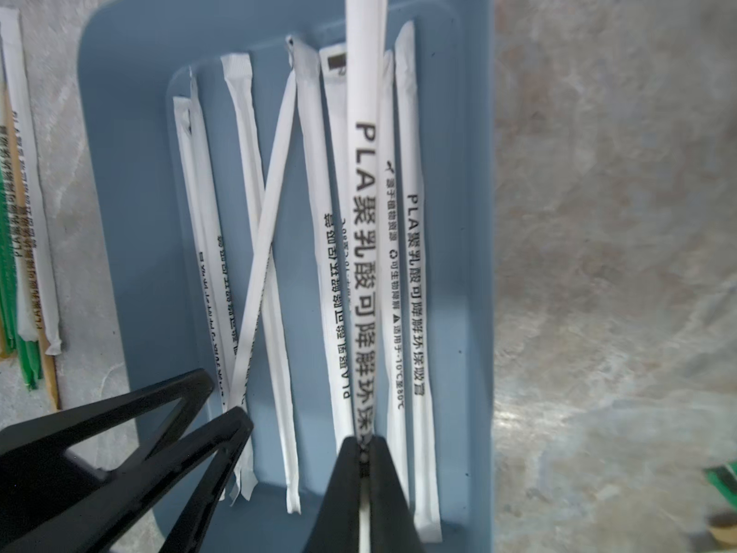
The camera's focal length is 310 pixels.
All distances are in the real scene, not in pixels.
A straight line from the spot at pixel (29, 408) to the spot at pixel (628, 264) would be 45.1 centimetres long.
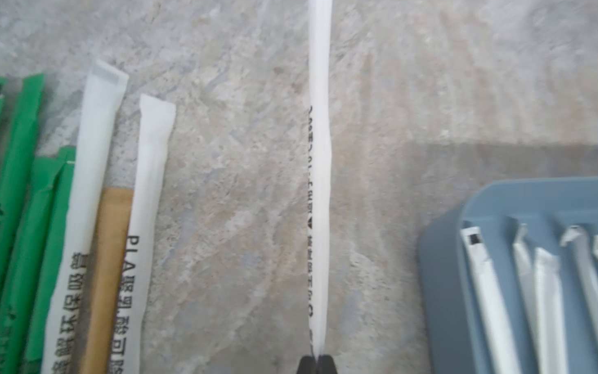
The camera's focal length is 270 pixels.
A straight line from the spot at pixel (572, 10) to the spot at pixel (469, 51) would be 10.1 centimetres long.
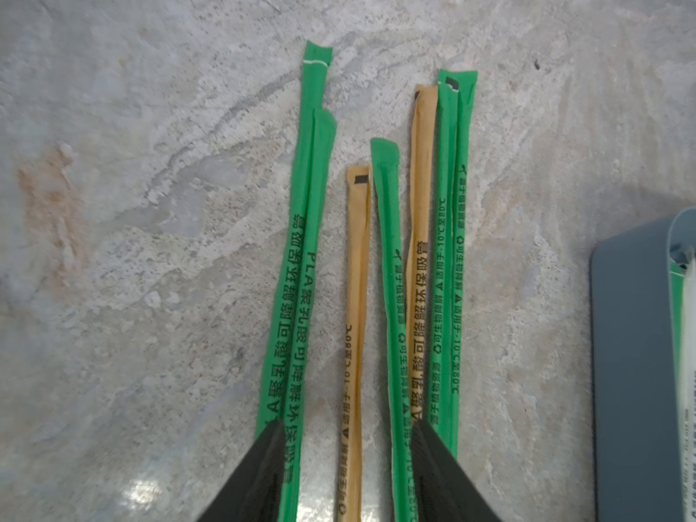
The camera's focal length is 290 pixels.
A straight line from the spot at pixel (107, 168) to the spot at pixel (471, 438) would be 20.3 centimetres long.
